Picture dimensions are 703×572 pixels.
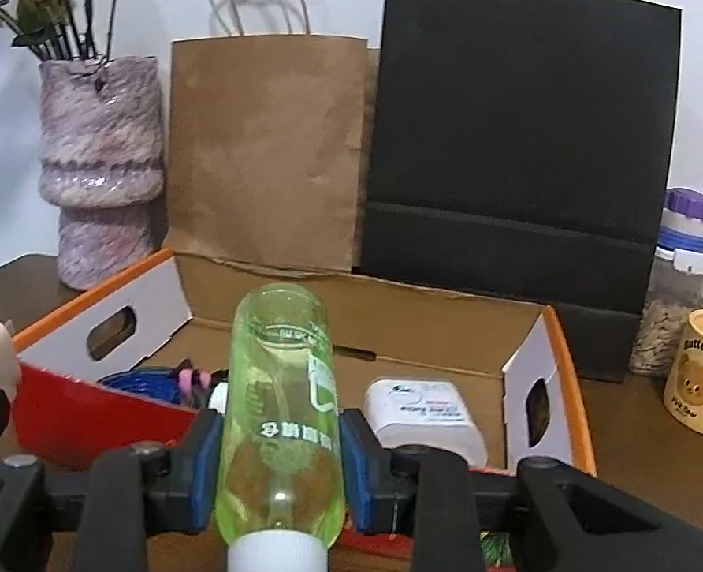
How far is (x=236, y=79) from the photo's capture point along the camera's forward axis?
1.764 ft

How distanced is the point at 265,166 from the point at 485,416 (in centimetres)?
30.3

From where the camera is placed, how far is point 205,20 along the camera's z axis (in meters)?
0.575

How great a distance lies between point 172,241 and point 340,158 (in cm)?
20.6

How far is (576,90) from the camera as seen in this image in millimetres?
434

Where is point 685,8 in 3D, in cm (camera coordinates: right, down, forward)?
(35.3, -28.0, 48.3)

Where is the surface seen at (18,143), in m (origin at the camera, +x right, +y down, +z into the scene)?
(-0.433, -0.190, 0.664)

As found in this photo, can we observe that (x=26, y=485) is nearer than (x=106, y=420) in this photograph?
Yes

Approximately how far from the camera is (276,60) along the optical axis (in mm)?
522

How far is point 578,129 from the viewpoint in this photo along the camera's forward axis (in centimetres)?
44.3

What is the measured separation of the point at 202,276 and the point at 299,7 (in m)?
0.294

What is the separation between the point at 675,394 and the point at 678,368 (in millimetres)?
21

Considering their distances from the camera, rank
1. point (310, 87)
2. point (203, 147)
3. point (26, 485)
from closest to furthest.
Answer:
1. point (26, 485)
2. point (310, 87)
3. point (203, 147)

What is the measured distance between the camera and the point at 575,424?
11.67 inches

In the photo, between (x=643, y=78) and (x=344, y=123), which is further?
(x=344, y=123)

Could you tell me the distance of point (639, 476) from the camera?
365mm

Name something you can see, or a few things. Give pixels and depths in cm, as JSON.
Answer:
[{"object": "white container", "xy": [425, 409], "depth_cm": 34.7}]

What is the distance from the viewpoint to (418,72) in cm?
45.7
